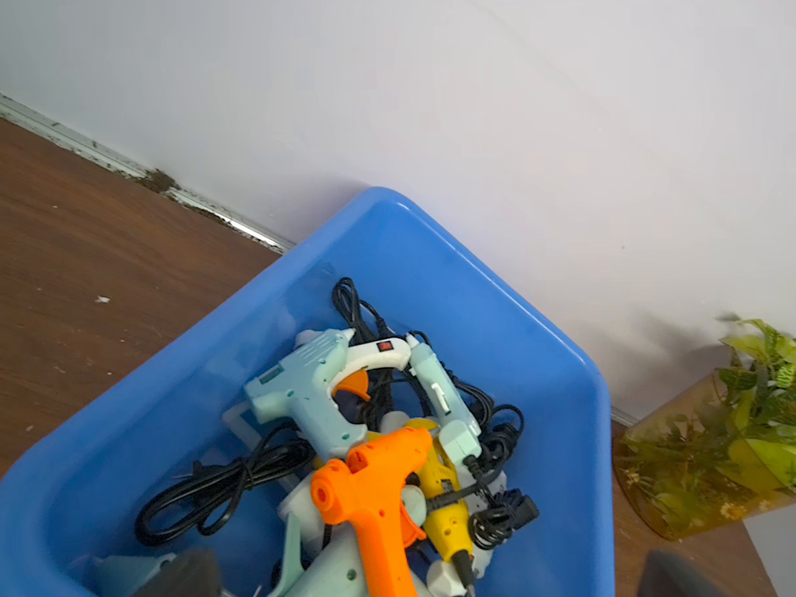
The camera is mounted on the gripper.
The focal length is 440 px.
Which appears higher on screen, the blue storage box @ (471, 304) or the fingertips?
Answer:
the blue storage box @ (471, 304)
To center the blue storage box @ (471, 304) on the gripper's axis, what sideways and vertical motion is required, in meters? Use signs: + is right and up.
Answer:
(+0.055, -0.126)
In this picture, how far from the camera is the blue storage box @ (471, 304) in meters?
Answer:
0.477
